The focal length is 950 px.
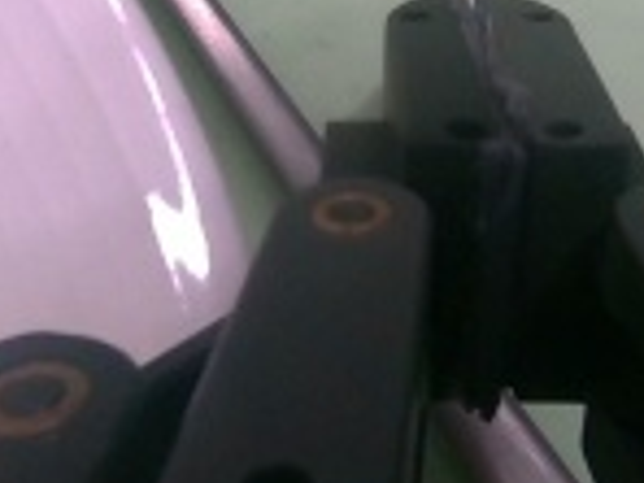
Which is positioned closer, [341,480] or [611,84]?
[341,480]

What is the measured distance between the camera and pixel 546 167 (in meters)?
0.077

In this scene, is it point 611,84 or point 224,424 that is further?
point 611,84

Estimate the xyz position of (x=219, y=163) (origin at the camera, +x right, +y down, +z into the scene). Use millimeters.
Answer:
(-11, -9, 107)

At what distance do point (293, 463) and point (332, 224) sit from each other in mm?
25

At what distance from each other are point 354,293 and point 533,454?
0.047 m

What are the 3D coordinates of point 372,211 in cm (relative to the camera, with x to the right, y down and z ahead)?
(0.4, -0.3, 7.7)

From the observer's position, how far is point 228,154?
10.8 centimetres

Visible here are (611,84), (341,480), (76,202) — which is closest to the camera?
(341,480)

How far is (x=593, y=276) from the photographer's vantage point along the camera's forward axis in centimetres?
8.1

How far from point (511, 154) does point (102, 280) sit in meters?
0.035

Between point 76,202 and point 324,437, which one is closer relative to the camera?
point 324,437

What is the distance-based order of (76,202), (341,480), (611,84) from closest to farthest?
(341,480) → (76,202) → (611,84)

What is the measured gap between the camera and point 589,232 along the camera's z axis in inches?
3.14

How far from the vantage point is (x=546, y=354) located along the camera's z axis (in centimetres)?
8.5

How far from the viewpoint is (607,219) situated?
7.9 cm

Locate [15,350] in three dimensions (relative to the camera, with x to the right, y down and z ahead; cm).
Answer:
(-2.1, 0.7, 6.7)

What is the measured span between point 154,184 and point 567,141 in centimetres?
3.4

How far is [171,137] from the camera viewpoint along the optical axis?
78 millimetres

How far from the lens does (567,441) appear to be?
0.345ft

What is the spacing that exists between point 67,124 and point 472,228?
0.113ft

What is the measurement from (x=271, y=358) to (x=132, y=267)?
0.071 feet

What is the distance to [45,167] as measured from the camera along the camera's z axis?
7.9cm
